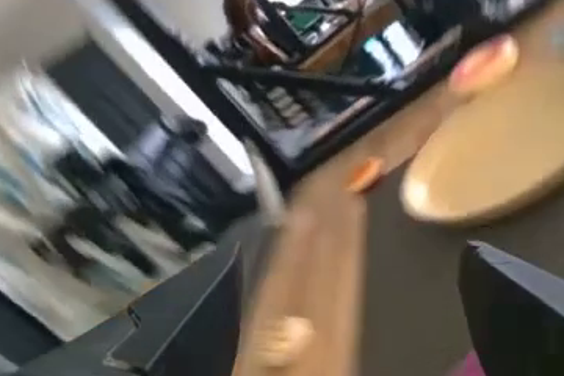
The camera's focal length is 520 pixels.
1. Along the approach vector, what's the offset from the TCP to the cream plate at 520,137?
33 cm
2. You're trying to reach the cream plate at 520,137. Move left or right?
Right
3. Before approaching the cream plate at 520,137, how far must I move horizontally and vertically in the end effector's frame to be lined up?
Right 17 cm; down 6 cm
